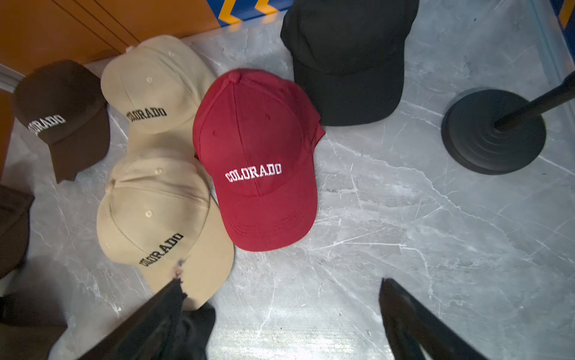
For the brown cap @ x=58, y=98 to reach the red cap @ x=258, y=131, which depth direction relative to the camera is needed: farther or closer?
closer

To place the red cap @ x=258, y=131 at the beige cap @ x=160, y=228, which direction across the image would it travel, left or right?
left

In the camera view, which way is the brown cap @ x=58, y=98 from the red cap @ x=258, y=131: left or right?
left

